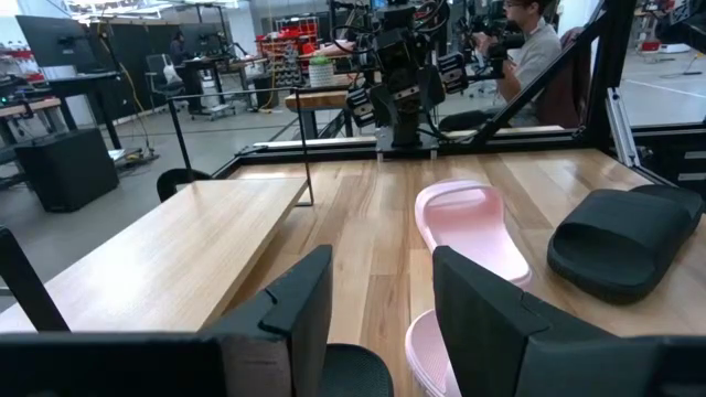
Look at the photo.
Prompt: Range to the black slide at 616,242? Use a full sentence.
Response: The black slide at 616,242 is at a depth of 34.2 cm.

Prompt: how far r the fingers from the pink slide at 459,207
Use a full sentence.
Response: Measured from the fingertips, the pink slide at 459,207 is 35.2 cm away.

Prompt: How far do I shift left or right to line up with the black slide at 616,242? Use a full sentence.
Response: Measured left/right from the fingertips, the black slide at 616,242 sits 24.1 cm to the right.

